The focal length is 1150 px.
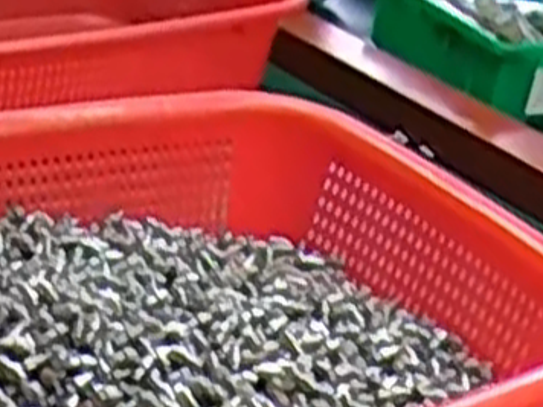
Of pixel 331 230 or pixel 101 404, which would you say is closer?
pixel 101 404

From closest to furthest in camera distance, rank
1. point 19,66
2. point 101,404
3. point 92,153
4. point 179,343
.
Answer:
point 101,404, point 179,343, point 92,153, point 19,66

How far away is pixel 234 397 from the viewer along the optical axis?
35.4cm

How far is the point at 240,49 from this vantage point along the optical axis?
0.619 meters

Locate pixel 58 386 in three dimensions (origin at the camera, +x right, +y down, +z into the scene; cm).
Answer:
(-6.2, 5.3, 33.1)

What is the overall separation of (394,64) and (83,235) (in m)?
0.395

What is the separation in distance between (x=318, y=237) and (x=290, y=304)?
0.185ft

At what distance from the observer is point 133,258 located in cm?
41.9

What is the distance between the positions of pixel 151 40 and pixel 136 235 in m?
0.153

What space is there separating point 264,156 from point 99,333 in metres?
0.154

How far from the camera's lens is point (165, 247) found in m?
0.434

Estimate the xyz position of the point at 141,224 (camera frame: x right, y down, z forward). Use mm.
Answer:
(-52, 9, 454)

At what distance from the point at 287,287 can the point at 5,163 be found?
117mm

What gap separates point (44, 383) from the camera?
330 millimetres

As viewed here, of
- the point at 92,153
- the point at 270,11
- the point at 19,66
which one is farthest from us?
the point at 270,11

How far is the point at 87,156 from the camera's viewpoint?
44.8 centimetres

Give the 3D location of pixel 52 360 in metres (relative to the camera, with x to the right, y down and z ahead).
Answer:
(-0.065, 0.047, 0.337)

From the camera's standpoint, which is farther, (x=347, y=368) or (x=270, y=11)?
(x=270, y=11)

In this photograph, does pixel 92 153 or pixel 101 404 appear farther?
pixel 92 153

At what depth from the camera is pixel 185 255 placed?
17.03 inches

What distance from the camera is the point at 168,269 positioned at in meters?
0.418

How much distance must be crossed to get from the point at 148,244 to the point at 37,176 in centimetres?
5.1

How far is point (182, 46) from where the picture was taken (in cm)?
58.3
